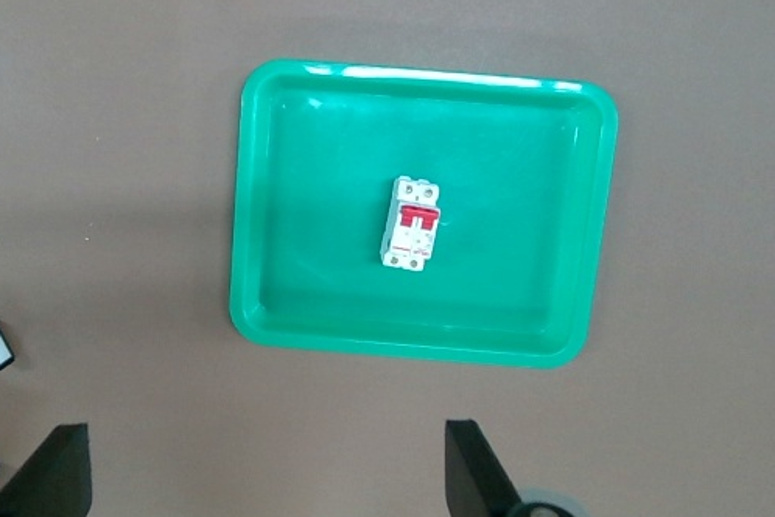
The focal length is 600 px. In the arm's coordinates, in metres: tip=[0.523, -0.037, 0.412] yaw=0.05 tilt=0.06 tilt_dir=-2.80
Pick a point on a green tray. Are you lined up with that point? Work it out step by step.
Green tray: at (273, 228)
Where the gripper would land: (318, 216)
Gap right in the picture: about -0.044 m
Gap up in the picture: about -0.011 m
Picture right, in the arm's axes = (cos(yaw), sin(yaw)) = (cos(0.05), sin(0.05)) = (0.999, 0.050)
Picture up, in the arm's axes = (-sin(yaw), cos(yaw)) = (-0.050, 0.999)
Move = gap right * picture right + gap up * picture up = -0.044 * (0.999, 0.050) + (-0.011) * (-0.050, 0.999) = (-0.043, -0.013) m
Target = tip + move = (0.523, -0.037) + (-0.043, -0.013) = (0.480, -0.050) m
Distance to move = sqrt((-0.043)^2 + (-0.013)^2) = 0.045 m
Lined up (within 0.02 m)? 0.045 >= 0.02, so no
